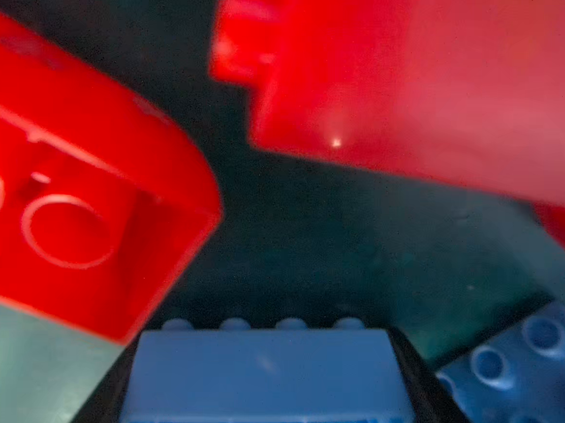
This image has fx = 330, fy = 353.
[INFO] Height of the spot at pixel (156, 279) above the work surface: 0.023 metres
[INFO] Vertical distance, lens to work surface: 0.059 metres
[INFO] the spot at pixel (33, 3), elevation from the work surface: 0.000 metres
